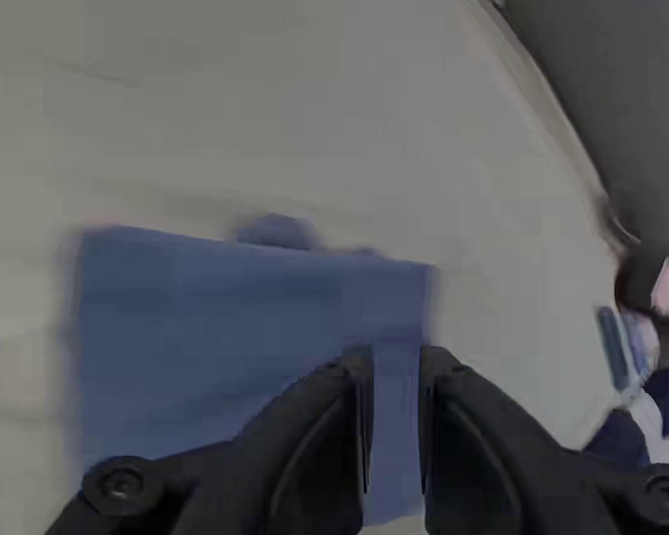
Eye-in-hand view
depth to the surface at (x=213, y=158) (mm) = 228
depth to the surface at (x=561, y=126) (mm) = 715
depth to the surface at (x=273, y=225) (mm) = 239
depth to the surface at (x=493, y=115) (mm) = 499
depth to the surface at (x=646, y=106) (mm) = 579
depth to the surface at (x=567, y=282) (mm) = 444
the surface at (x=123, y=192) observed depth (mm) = 189
